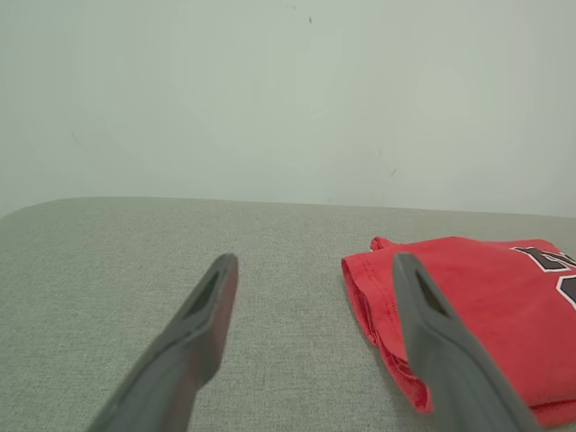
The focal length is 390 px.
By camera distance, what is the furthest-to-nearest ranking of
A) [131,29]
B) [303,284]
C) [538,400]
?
[131,29], [303,284], [538,400]

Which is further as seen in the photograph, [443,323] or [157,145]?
[157,145]

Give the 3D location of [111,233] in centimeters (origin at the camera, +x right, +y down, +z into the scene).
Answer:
(-17.6, 1.8, 40.0)

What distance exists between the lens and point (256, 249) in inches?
14.43

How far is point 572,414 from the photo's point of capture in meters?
0.21

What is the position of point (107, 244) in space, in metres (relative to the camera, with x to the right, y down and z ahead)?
(-0.170, 0.027, 0.377)

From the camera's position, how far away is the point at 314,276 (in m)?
0.33

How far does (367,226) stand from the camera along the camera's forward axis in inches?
17.08

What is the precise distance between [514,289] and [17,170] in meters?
0.80

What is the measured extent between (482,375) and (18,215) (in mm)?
528

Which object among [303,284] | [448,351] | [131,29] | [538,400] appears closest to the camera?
[448,351]

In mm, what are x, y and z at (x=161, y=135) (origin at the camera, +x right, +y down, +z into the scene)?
(-217, -138, 687)

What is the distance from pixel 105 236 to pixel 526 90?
684 millimetres

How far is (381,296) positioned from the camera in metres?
0.27

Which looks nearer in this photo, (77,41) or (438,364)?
(438,364)

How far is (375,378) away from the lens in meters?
0.23

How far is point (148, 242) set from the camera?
37.8 cm

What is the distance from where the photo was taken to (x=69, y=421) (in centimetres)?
21.3

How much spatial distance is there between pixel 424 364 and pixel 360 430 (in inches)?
6.02

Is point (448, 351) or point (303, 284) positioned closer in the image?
point (448, 351)

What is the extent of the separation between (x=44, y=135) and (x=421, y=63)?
2.136 ft

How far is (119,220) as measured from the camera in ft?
1.42

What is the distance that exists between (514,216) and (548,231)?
0.05 metres
